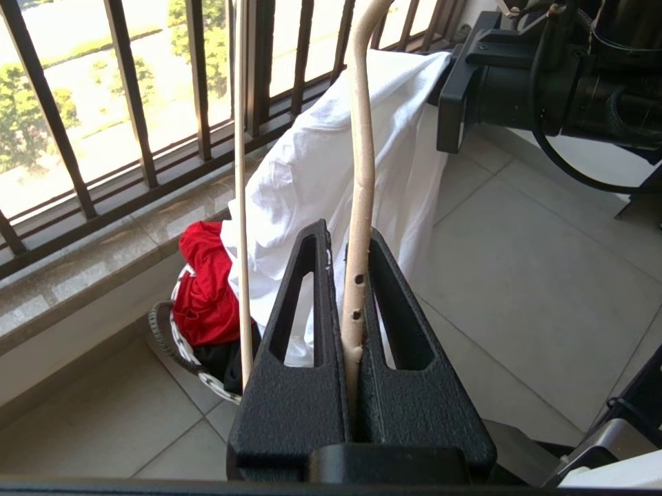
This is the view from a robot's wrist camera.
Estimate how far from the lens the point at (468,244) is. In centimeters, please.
132.7
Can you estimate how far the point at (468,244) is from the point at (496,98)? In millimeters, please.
1073
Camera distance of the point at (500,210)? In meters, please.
1.431
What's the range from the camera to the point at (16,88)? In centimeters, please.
56.1
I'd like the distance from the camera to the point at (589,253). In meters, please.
1.390
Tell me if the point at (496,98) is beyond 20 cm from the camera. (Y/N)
Y
